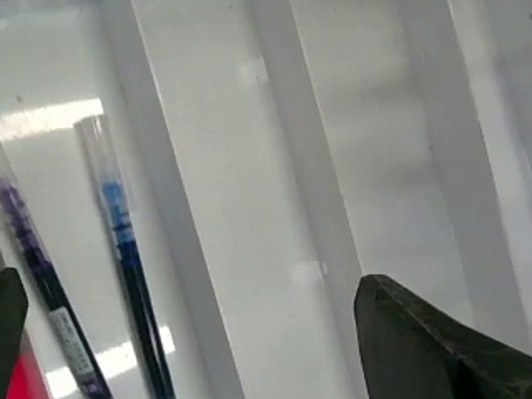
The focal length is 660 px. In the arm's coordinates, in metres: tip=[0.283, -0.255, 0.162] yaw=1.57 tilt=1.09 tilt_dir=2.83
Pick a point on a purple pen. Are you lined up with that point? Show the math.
Purple pen: pixel (77, 349)
Spot straight below the gripper: (28, 288)
Gap right in the picture ≈ 0.021 m
Gap up in the picture ≈ -0.026 m
Picture right, in the arm's axes = (cos(yaw), sin(yaw)) = (cos(1.57), sin(1.57)) = (0.001, 1.000)
Picture up, in the arm's axes = (-sin(yaw), cos(yaw)) = (-1.000, 0.001)
Move = gap right × picture right + gap up × picture up = 0.021 × (0.001, 1.000) + (-0.026) × (-1.000, 0.001) = (0.026, 0.021) m
Target = tip + move = (0.283, -0.255) + (0.026, 0.021) = (0.309, -0.234) m
Distance to move = √(0.026² + 0.021²) = 0.033 m
Lined up (within 0.02 m)? 0.033 ≥ 0.02, so no
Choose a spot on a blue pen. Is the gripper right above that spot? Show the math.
Blue pen: pixel (95, 132)
Spot straight below the gripper: (28, 288)
Gap right in the picture ≈ 0.029 m
Gap up in the picture ≈ 0.069 m
Picture right, in the arm's axes = (cos(yaw), sin(yaw)) = (cos(1.57), sin(1.57)) = (0.001, 1.000)
Picture up, in the arm's axes = (-sin(yaw), cos(yaw)) = (-1.000, 0.001)
Move = gap right × picture right + gap up × picture up = 0.029 × (0.001, 1.000) + 0.069 × (-1.000, 0.001) = (-0.069, 0.029) m
Target = tip + move = (0.283, -0.255) + (-0.069, 0.029) = (0.214, -0.226) m
Distance to move = √((-0.069)² + 0.029²) = 0.075 m
Lined up (within 0.02 m)? 0.075 ≥ 0.02, so no
